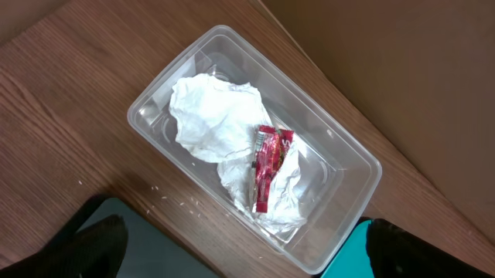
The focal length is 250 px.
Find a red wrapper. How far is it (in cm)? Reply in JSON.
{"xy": [274, 139], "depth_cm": 39.9}
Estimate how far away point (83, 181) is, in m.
0.364
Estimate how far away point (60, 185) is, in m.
0.357
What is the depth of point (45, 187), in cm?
35.3
